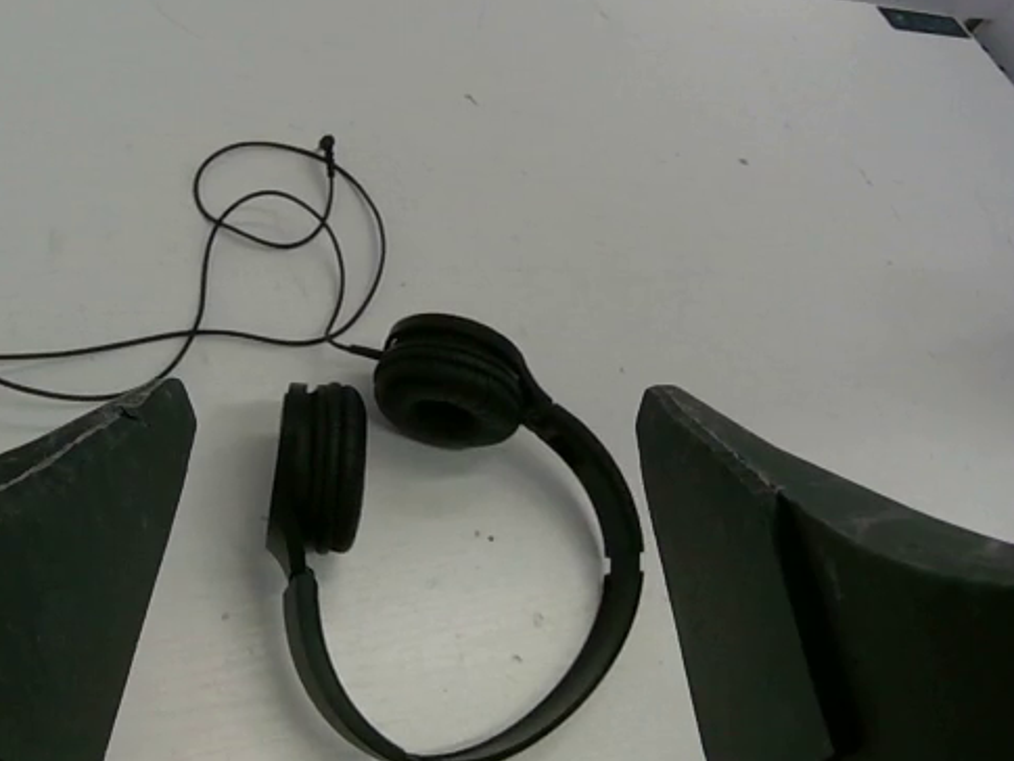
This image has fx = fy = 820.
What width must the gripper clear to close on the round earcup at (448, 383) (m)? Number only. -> 0.065
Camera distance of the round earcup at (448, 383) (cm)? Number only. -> 34.8
